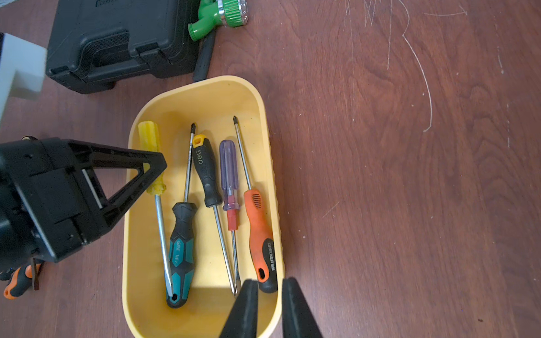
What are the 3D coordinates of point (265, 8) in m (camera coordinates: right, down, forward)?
(-0.008, -0.226, 0.329)

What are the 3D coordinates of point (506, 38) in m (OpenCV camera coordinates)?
(0.267, -0.138, 0.244)

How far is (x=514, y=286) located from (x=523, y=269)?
1.7 cm

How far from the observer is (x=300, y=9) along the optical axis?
0.31 meters

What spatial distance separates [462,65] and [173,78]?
1.269ft

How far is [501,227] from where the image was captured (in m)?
0.21

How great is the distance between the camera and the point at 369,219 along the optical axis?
0.24 m

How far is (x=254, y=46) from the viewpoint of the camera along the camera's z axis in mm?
319

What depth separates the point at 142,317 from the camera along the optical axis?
21.9cm

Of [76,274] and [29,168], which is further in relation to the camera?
[76,274]

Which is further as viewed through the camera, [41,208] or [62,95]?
[62,95]

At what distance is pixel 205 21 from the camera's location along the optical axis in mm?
309

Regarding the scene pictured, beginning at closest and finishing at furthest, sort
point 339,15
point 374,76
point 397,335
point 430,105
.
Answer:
point 397,335
point 430,105
point 374,76
point 339,15

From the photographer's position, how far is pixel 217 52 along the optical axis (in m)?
0.33

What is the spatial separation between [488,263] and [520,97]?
166mm

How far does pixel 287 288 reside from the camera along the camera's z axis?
0.275 feet

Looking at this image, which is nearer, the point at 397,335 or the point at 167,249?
the point at 397,335

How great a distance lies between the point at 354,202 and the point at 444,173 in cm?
9.7

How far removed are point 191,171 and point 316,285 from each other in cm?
19.9

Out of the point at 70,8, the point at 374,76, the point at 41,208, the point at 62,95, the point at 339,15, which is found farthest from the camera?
the point at 62,95

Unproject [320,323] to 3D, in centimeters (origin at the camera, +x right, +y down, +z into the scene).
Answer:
(5.2, 15.0, 22.7)

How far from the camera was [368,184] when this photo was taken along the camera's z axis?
0.24 metres

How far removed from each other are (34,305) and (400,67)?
1.961ft
